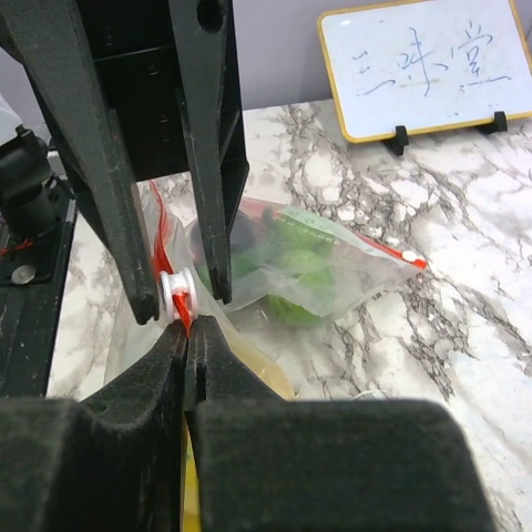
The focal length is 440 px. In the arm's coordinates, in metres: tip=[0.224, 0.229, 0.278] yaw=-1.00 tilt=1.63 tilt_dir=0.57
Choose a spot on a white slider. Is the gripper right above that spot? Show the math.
White slider: pixel (170, 283)
Where the gripper would land: (192, 321)
Gap right in the image ≈ -0.006 m
Gap up in the image ≈ 0.006 m
Image right, in the arm's axes = (cos(yaw), sin(yaw)) = (cos(-1.00), sin(-1.00)) = (0.540, -0.841)
Image up, in the arm's axes = (-sin(yaw), cos(yaw)) = (0.841, 0.540)
Move = gap right × image right + gap up × image up = -0.006 × (0.540, -0.841) + 0.006 × (0.841, 0.540) = (0.002, 0.008) m
New position = tip + move = (0.224, 0.229) + (0.002, 0.008) = (0.226, 0.237) m
Distance to move = √(0.002² + 0.008²) = 0.008 m
Lined up (within 0.02 m)? 0.008 < 0.02, so yes
